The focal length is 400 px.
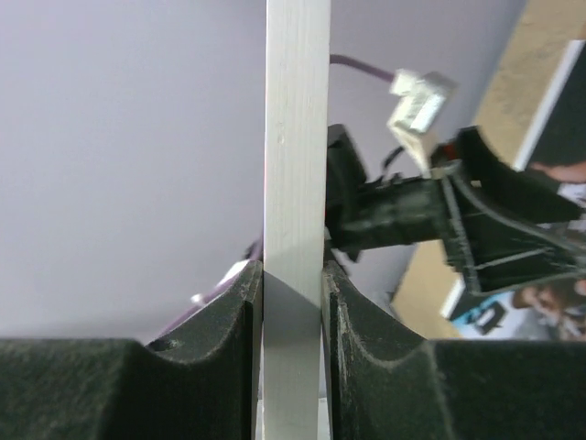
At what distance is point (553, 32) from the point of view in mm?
510

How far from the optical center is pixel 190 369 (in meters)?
0.047

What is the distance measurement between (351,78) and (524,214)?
36.1cm

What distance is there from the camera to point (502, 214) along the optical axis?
0.270 metres

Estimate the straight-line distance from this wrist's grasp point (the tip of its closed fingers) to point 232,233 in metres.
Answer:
0.551

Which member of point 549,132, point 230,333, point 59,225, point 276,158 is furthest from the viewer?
point 59,225

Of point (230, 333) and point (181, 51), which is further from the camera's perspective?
point (181, 51)

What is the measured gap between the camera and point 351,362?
72mm

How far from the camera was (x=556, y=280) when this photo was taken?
433 mm

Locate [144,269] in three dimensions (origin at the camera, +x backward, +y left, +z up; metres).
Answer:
(-0.693, 0.259, -0.087)

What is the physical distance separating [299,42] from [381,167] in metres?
0.577

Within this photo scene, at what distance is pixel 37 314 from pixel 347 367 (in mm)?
782

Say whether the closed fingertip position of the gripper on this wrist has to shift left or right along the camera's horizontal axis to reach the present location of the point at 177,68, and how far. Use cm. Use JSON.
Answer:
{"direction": "left", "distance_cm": 16.6}

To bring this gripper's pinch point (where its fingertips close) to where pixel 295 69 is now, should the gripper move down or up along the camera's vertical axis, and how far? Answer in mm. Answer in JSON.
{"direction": "up", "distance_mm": 66}

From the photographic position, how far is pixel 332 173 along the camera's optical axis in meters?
0.337

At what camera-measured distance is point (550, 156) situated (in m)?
0.473

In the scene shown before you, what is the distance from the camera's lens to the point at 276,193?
0.435 feet

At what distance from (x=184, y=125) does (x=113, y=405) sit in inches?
24.10

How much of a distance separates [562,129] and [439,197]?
28.0 cm

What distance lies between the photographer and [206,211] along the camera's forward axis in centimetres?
66.8

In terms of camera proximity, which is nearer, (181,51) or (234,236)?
(181,51)

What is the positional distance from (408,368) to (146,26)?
61.6cm

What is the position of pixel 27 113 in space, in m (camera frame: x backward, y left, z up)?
(-0.562, 0.376, 0.150)

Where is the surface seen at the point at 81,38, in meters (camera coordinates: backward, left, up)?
(-0.538, 0.286, 0.245)

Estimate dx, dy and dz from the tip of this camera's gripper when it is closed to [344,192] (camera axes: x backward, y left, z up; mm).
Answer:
(-193, -44, 42)

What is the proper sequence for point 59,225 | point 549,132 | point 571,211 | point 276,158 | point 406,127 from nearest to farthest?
1. point 276,158
2. point 406,127
3. point 571,211
4. point 549,132
5. point 59,225

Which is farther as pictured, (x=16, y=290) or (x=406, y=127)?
(x=16, y=290)
